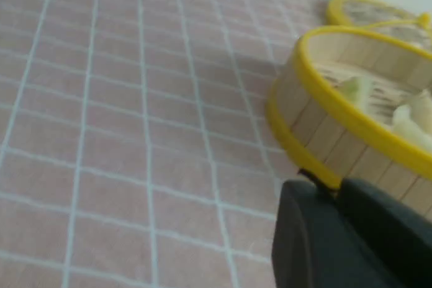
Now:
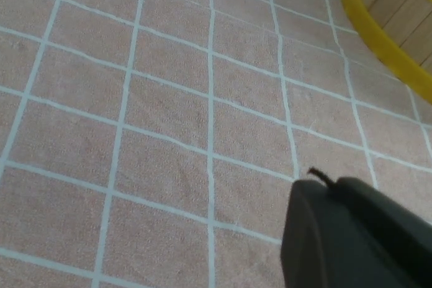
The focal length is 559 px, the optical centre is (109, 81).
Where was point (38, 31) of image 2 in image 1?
out of view
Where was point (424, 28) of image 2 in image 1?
[340, 148]
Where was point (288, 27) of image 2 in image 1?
[221, 154]
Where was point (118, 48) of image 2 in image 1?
[60, 196]
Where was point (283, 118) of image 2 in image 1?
[222, 248]
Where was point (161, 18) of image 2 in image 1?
[100, 159]
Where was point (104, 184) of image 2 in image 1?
out of view
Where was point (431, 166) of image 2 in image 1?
hidden
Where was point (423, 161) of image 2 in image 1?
hidden
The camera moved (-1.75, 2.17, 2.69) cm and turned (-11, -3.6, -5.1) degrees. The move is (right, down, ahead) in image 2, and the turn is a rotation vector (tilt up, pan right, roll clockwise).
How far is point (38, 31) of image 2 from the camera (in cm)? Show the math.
Match in image 1: out of view, so can't triangulate
Estimated depth ~ 32.7 cm
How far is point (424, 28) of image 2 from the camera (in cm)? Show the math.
Match in image 1: (340, 148)
Lens distortion: small
With the camera's turn undone = (340, 148) rotated by (11, 3.6, 5.1) degrees = (378, 63)
Shift in x = 378 - 424 = -46 px
Pixels from centre = 378 - 109 = 269 px
Depth = (focal length * move right - pixels from centre * move ahead) / shift = (559 * (-1.75) - 269 * 2.69) / (-46) = (-978.25 - 723.61) / (-46) = -1701.86 / (-46) = 37.0 cm
